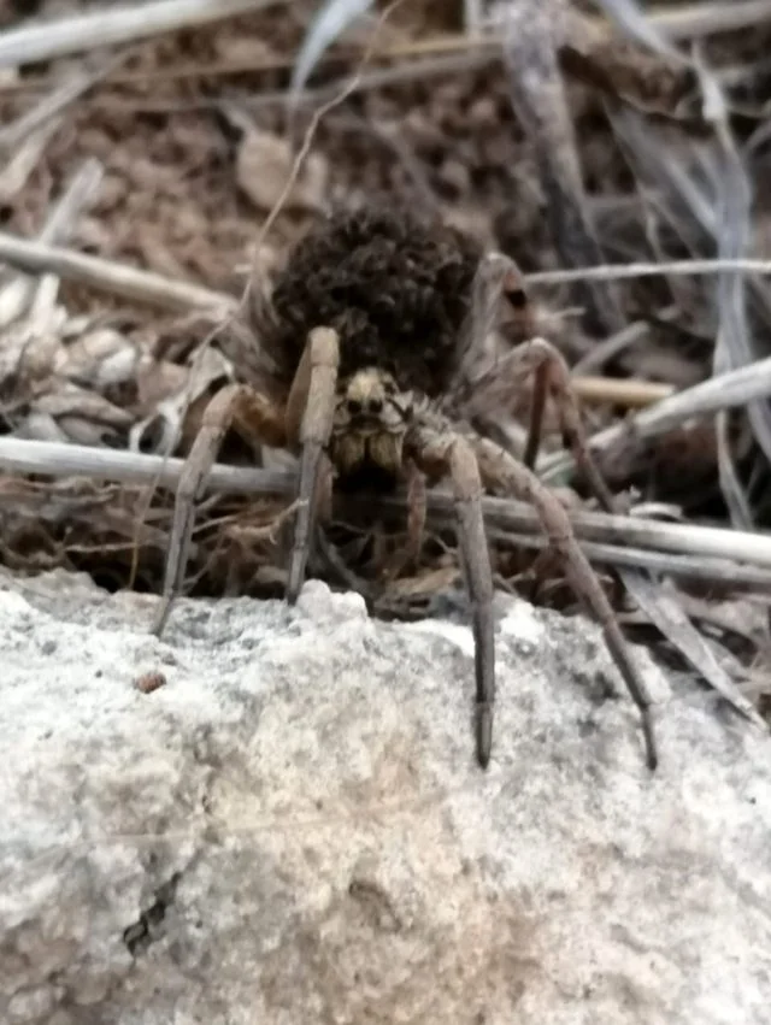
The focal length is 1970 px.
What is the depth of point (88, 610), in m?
0.12
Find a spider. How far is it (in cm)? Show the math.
Pixel: (394, 407)
Endpoints: (293, 253), (649, 764)
Span in the image = √((649 - 293)² + (764 - 253)²) = 623 px
Actual span ≈ 4.1 cm
Depth = focal length · actual span / span in the image = 1970 · 4.1 / 623 = 13.0 cm
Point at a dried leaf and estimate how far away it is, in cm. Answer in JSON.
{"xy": [276, 172], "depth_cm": 16.5}
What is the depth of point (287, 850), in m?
0.10
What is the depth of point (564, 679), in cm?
11.7
